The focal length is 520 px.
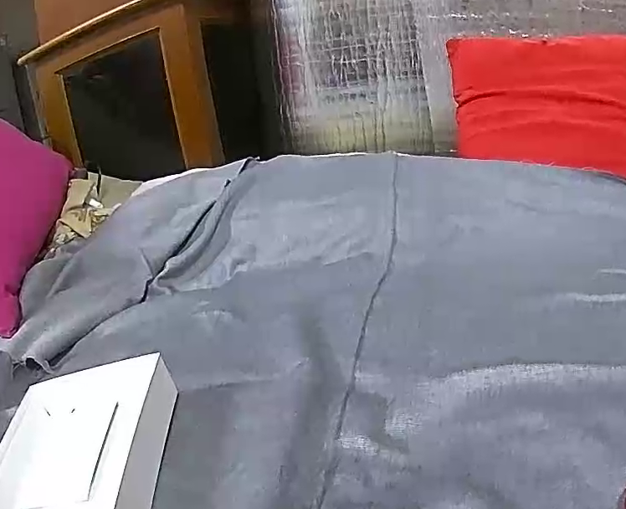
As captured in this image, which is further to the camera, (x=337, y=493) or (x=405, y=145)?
(x=405, y=145)

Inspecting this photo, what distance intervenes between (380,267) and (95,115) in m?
0.797

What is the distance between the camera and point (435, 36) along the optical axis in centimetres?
98.0

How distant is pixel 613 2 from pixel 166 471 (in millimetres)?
1078

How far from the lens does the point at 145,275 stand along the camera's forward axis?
64.7cm

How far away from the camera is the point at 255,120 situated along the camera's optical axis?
113.0cm

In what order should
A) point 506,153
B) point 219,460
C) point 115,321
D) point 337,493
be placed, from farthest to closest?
point 506,153, point 115,321, point 219,460, point 337,493

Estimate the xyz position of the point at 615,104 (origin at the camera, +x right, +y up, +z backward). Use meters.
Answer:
(0.517, 0.304, -0.790)

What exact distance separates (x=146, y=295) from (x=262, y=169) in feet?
0.826

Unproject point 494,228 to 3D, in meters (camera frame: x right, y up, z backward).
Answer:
(0.222, 0.037, -0.615)

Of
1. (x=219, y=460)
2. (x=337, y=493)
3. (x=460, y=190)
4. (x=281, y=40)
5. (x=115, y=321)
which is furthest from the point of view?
(x=281, y=40)

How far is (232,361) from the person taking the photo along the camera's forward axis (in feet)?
1.416

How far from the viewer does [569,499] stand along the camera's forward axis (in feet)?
0.750

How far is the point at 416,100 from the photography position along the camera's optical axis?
1055 millimetres

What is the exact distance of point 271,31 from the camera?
106.1 centimetres

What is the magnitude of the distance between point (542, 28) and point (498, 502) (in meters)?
0.959

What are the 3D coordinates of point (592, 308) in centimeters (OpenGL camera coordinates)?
(24.0, -3.8, -39.7)

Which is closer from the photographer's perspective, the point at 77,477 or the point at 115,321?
the point at 77,477

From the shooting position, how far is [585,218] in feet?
1.980

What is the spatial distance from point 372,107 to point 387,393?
84.9cm

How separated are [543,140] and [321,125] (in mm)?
503

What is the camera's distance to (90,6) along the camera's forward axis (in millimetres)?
919

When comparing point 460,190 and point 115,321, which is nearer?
point 115,321
